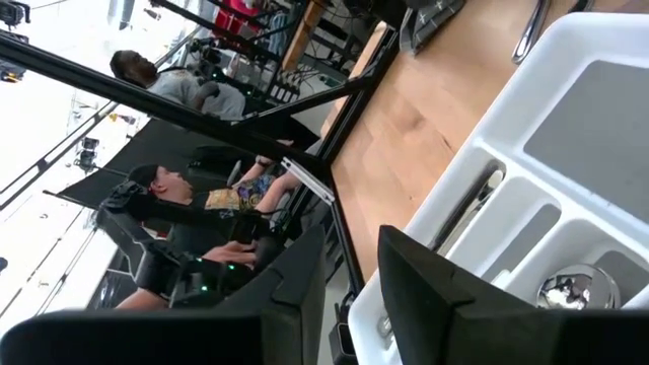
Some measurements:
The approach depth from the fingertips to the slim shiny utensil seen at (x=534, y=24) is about 30 cm.
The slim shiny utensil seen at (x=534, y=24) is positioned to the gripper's right.
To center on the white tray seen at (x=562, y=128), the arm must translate right.
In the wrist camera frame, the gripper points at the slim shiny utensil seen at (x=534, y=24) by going up.
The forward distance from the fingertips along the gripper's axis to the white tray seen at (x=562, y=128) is 19 cm.
